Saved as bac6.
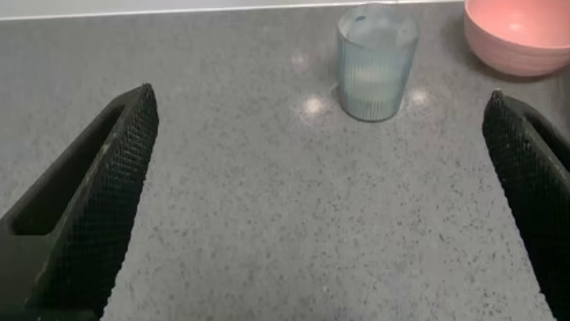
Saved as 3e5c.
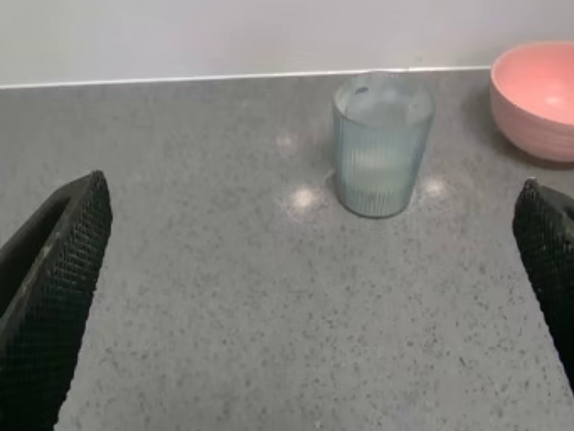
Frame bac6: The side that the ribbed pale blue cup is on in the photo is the right.
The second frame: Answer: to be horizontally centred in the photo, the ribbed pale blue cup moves left.
